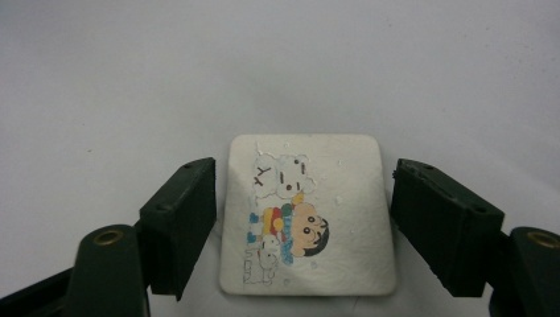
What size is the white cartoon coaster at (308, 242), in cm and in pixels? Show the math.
Actual span ≈ 5.3 cm
Edges: (225, 215), (387, 215)
Span in pixels = 387 - 225 = 162 px
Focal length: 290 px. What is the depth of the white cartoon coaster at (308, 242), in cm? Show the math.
Depth = focal length × actual span / span in pixels = 290 × 5.3 / 162 = 9.5 cm
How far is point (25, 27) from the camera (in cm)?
14.8
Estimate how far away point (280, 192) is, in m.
0.10
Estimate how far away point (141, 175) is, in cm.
11.4
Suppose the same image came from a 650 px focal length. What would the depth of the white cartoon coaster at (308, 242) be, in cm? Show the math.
Depth = focal length × actual span / span in pixels = 650 × 5.3 / 162 = 21.3 cm
